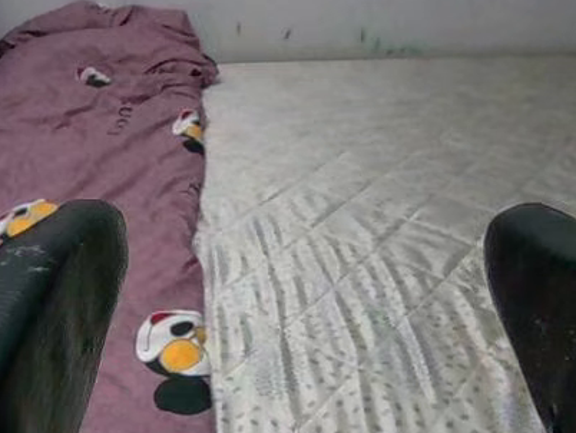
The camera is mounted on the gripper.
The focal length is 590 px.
Input: What depth does the camera see the spot at pixel (463, 217) at? I need it in centimetres.
Output: 82.4
Input: I'd like to know which is nearer the camera: the spot at pixel (340, 340) or the spot at pixel (477, 200).
Output: spot at pixel (340, 340)
Input: depth from camera for the spot at pixel (341, 212)
I need it in centimetres.
Output: 83.0
Input: Which sits further from the lens, the spot at pixel (456, 334) or the spot at pixel (19, 76)?
Output: spot at pixel (19, 76)
Input: What's the camera's distance to the spot at pixel (149, 364)? I need it in centimetres.
Output: 56.3
Input: Work out how far the spot at pixel (477, 200) is from the spot at pixel (149, 364). I need it in centimetres.
Output: 54.0
